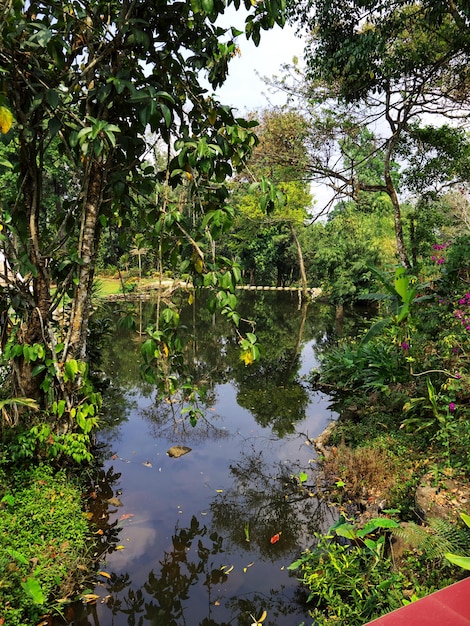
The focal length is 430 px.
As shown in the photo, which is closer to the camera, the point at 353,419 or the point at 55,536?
the point at 55,536

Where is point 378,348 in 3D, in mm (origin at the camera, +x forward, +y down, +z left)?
(6707, 554, -2241)

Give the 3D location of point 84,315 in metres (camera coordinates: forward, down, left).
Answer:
(3.97, 0.02, 1.39)

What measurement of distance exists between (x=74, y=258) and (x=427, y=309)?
508cm

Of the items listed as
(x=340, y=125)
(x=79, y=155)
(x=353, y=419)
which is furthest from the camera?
(x=340, y=125)

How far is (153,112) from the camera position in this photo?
2561mm

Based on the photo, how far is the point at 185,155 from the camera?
110 inches

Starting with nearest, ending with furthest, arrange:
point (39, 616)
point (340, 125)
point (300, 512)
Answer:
point (39, 616)
point (300, 512)
point (340, 125)

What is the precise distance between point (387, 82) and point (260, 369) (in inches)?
259

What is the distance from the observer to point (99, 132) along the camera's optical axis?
2801mm

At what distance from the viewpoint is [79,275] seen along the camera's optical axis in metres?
3.78

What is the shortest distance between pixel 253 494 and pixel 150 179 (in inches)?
140

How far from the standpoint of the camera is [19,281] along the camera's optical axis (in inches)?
145

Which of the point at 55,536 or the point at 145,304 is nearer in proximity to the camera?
the point at 55,536

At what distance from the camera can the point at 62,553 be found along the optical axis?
3271 millimetres

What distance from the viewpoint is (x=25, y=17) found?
307cm

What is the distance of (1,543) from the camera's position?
9.98 ft

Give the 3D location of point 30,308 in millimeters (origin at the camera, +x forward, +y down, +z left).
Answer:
(3781, -40, 1800)

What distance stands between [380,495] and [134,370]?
6.90 meters

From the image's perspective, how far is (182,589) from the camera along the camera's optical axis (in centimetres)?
354

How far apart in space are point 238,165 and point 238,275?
92 cm

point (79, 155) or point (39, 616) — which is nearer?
point (39, 616)

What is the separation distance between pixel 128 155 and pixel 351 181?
7336 mm
